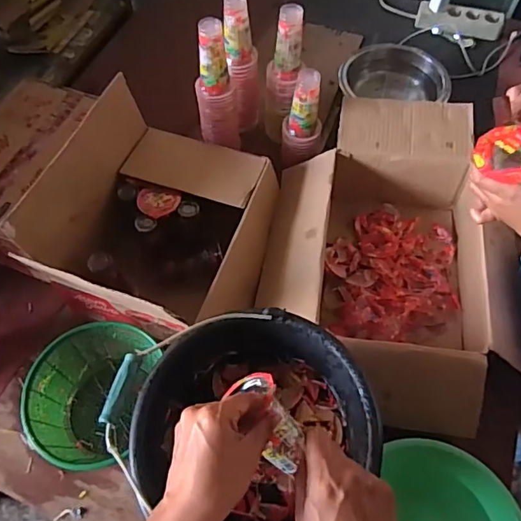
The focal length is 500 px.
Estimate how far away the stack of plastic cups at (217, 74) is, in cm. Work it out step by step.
Edges: (206, 17), (223, 147)
Actual size ≈ 24.0 cm
Apparent size = √((223 - 206)² + (147 - 17)²) = 131 px
Depth = focal length · actual size / apparent size = 500 · 24.0 / 131 = 91.6 cm
